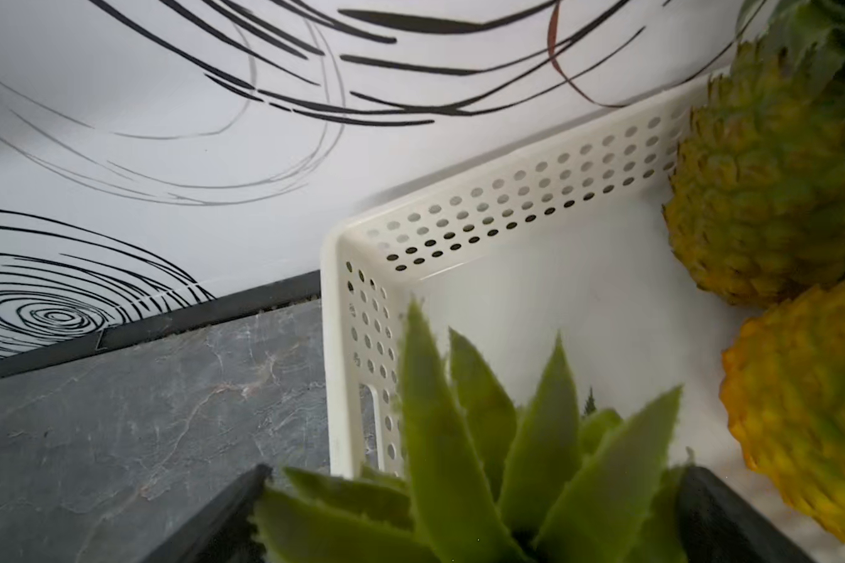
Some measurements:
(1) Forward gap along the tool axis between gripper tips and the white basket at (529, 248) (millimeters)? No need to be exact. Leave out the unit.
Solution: 217
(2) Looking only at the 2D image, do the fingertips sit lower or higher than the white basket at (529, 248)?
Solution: lower
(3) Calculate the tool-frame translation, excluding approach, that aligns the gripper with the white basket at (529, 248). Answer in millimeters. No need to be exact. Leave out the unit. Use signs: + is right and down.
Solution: [36, 52]
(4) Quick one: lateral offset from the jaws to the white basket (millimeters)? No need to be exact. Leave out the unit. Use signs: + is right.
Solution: 36
